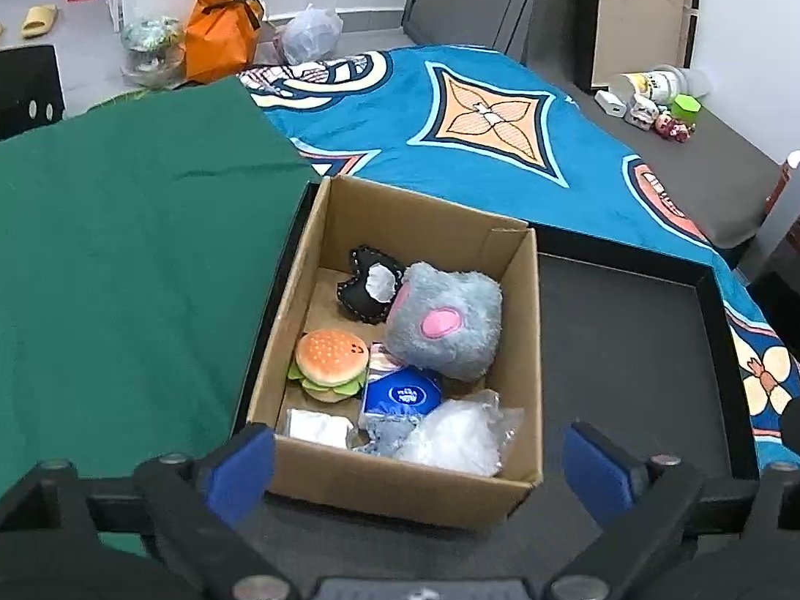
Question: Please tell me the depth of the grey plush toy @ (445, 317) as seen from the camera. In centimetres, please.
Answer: Roughly 33.3 cm.

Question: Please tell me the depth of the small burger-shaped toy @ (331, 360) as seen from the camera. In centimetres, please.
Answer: Roughly 34.5 cm.

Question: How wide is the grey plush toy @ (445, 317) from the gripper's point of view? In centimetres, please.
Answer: Something like 7.2 cm.

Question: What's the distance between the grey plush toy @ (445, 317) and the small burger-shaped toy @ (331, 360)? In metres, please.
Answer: I get 0.078 m.

